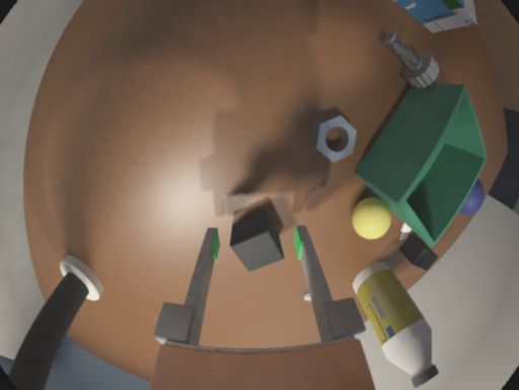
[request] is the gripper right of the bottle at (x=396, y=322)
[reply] No.
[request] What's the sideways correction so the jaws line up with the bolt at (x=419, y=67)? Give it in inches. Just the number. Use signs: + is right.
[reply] 5.6
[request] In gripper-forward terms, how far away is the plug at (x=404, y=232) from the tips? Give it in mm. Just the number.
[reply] 26
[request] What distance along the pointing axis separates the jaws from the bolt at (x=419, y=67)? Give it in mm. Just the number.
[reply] 14
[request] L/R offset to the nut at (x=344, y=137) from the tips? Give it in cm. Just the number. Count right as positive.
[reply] 7.2
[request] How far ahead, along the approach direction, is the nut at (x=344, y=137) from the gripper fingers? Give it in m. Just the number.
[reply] 0.025
